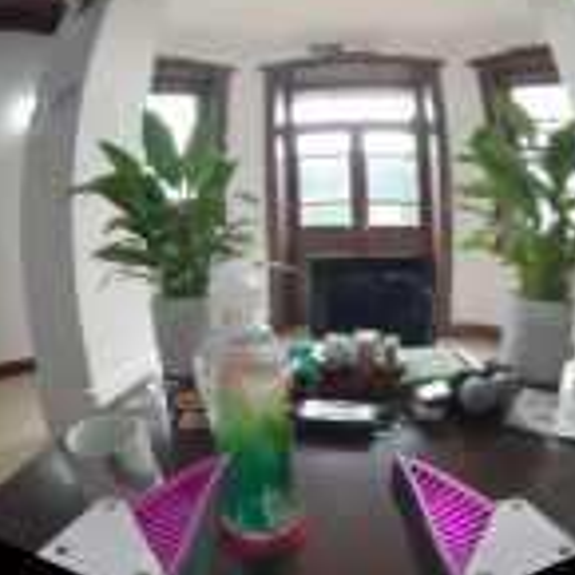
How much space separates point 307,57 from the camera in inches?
122.10

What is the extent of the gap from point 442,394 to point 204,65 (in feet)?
12.908

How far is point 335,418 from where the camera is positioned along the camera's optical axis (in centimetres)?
36.9

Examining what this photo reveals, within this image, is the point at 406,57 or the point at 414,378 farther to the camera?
the point at 406,57

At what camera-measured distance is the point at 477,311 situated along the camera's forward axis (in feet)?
10.260

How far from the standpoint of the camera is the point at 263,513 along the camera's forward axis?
7.45 inches

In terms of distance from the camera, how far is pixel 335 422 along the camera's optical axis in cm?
36.8

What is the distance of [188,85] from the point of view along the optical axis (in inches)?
130.96

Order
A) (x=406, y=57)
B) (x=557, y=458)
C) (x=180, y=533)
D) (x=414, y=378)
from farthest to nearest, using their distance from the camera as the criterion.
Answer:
1. (x=406, y=57)
2. (x=414, y=378)
3. (x=557, y=458)
4. (x=180, y=533)

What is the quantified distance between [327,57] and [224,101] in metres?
1.187

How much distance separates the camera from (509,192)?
503 millimetres

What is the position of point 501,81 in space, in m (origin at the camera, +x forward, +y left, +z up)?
(2.566, -2.147, 2.242)

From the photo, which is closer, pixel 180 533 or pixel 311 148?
pixel 180 533

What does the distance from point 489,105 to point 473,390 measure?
3441 millimetres

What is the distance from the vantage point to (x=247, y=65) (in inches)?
128.37

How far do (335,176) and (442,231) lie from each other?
1.243 metres

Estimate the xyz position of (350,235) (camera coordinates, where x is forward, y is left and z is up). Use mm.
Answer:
(3554, -653, 547)

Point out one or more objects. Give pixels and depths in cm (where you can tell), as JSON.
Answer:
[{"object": "white cup", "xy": [124, 434]}, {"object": "dark table", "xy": [339, 537], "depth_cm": 21.0}, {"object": "clear plastic bottle", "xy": [251, 418]}, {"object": "wooden doorway", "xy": [358, 168], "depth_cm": 342.4}]
